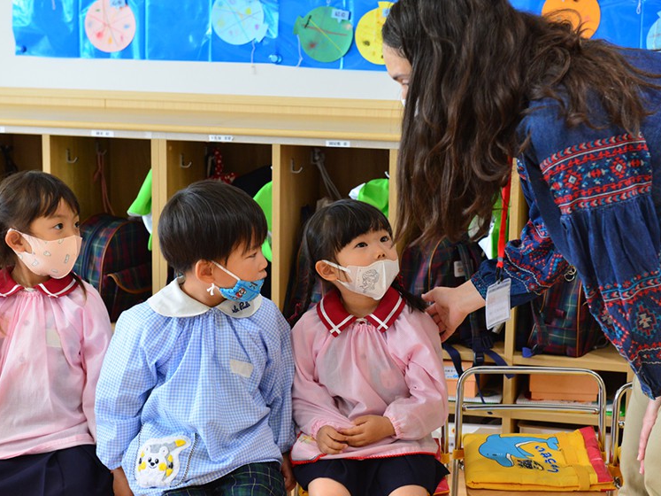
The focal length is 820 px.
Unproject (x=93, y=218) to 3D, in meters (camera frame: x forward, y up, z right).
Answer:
(3.27, 0.12, -0.95)

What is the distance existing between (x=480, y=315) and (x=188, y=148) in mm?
1265

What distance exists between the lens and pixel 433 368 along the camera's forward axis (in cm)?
199

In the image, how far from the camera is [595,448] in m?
2.03

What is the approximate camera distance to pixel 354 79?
3344 mm

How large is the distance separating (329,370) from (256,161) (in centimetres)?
162

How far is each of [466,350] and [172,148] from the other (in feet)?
4.22

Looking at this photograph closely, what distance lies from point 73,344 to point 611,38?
227 cm

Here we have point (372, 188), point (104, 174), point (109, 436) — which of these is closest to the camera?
point (109, 436)

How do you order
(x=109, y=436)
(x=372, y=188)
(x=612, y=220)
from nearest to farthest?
1. (x=612, y=220)
2. (x=109, y=436)
3. (x=372, y=188)

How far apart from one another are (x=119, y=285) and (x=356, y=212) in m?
1.32

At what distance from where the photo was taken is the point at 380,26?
3.30 meters

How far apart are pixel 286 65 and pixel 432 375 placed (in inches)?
71.5

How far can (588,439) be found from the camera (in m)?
2.08

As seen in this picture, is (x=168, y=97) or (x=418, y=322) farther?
(x=168, y=97)

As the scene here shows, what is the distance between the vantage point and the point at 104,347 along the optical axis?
82.7 inches

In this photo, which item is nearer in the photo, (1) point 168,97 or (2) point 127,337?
(2) point 127,337

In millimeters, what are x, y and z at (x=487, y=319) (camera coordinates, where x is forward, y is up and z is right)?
(1806, -157, 345)

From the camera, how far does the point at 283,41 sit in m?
3.39

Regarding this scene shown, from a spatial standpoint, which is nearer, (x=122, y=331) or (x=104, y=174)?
(x=122, y=331)

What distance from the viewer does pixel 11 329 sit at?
207 centimetres

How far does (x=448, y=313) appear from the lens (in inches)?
82.0

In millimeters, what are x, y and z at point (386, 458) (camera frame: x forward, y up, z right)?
(1915, -491, 130)
